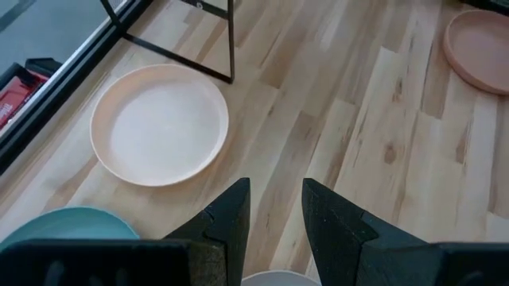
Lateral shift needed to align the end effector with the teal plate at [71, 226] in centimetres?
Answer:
23.8 to the left
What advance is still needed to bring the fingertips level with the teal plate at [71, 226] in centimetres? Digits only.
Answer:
16.4
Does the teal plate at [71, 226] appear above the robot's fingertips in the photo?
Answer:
no
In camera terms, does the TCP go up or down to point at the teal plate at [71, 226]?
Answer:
down
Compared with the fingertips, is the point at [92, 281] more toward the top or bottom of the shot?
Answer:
bottom
